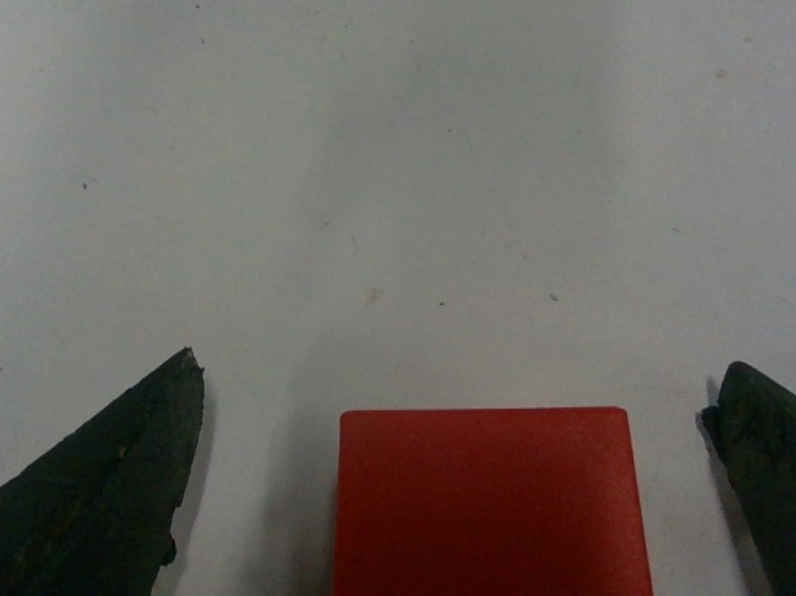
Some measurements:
Distance from the fingertips to the magnetic block near <488, 505>: 1 inch.
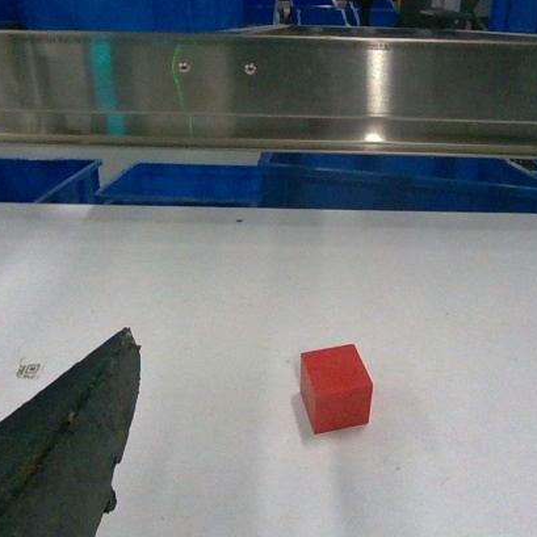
Distance from the fingertips to the magnetic block: 8 inches.
